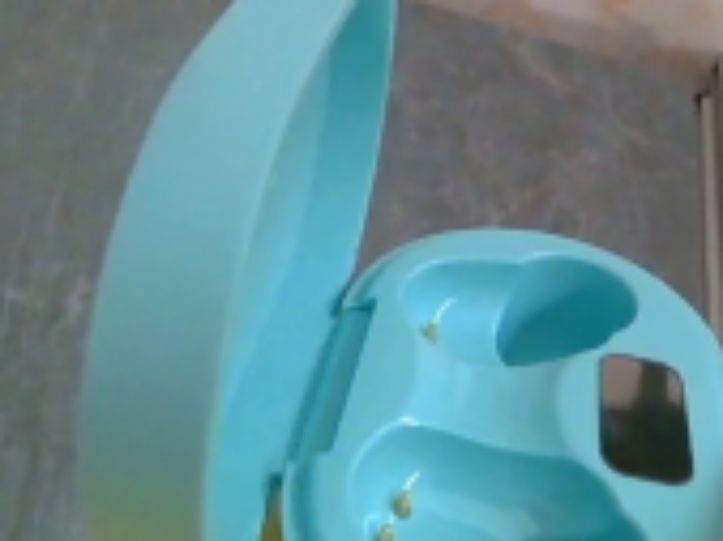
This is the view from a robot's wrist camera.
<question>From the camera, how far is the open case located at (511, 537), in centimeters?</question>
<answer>Estimated at 8.1 cm.</answer>
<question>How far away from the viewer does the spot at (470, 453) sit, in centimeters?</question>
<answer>Approximately 8.2 cm.</answer>
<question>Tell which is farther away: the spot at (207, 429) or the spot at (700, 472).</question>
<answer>The spot at (700, 472), by depth.</answer>
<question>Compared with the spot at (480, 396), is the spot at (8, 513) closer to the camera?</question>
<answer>no</answer>
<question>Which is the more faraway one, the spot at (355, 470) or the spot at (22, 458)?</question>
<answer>I'd go with the spot at (22, 458).</answer>
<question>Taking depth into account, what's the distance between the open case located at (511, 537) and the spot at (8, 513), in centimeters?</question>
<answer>About 39.4 cm.</answer>
